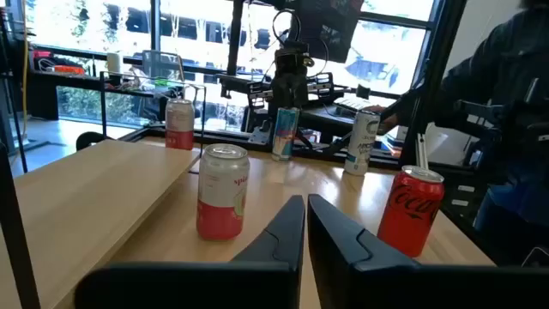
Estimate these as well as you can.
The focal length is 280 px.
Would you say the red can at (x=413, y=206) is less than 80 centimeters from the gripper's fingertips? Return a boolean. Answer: True
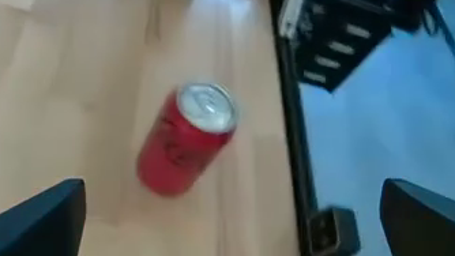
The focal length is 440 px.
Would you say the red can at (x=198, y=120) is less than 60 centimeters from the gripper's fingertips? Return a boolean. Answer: True
